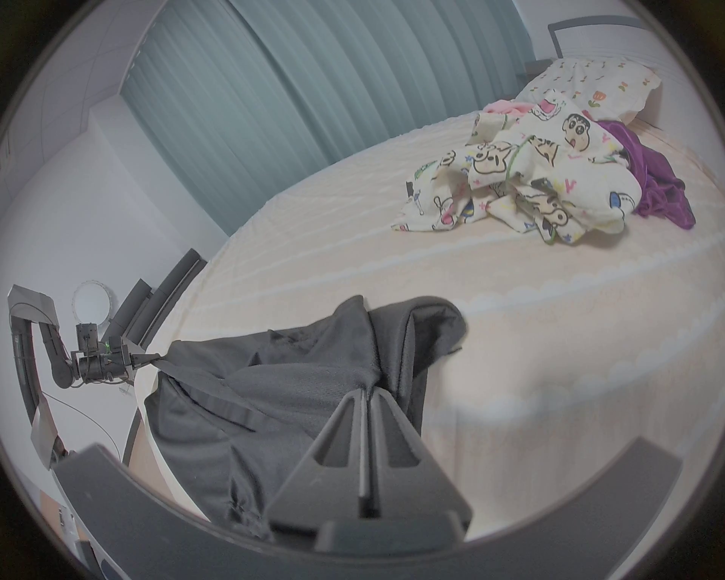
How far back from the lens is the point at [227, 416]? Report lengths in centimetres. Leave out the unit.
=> 16.5
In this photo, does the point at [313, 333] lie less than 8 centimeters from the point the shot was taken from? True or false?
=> False
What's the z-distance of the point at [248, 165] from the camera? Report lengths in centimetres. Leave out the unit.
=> 150.1
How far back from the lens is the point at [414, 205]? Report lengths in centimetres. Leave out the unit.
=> 26.8
